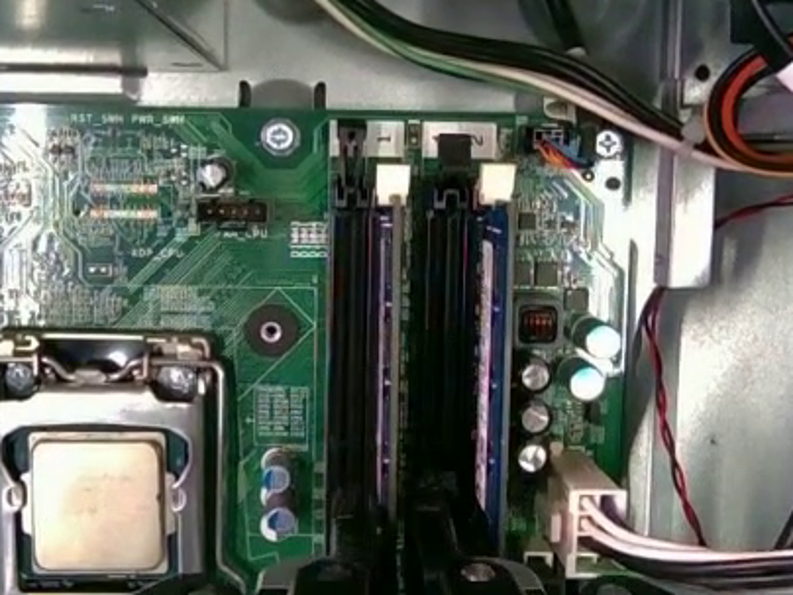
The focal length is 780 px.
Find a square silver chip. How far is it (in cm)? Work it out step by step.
Location: (95, 513)
Edges: (95, 432), (95, 574)
Size in pixels = 574 − 432 = 142 px
True size ≈ 3.3 cm
Depth = focal length × true size / size in pixels = 780 × 3.3 / 142 = 18.1 cm
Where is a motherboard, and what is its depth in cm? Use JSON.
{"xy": [55, 360], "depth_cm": 17.2}
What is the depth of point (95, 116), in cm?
17.2
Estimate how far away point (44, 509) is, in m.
0.171
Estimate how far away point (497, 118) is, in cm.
17.4
